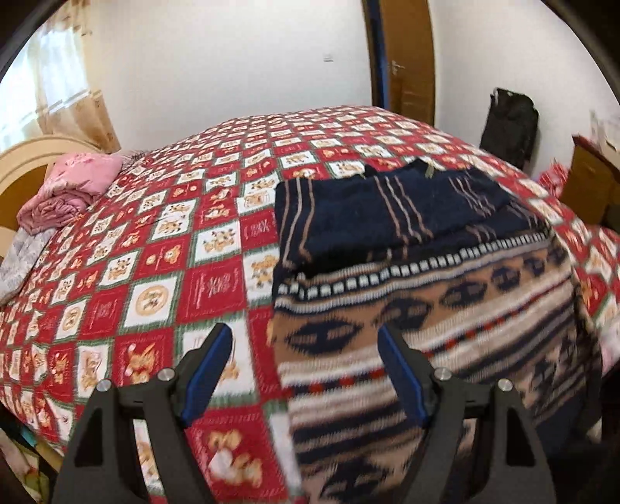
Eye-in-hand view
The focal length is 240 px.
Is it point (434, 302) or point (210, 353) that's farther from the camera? point (434, 302)
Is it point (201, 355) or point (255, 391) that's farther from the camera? point (255, 391)
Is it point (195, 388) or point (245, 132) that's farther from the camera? point (245, 132)
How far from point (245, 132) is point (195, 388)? about 110.7 centimeters
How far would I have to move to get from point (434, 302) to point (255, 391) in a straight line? about 18.2 centimeters
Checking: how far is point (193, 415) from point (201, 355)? about 2.7 centimeters
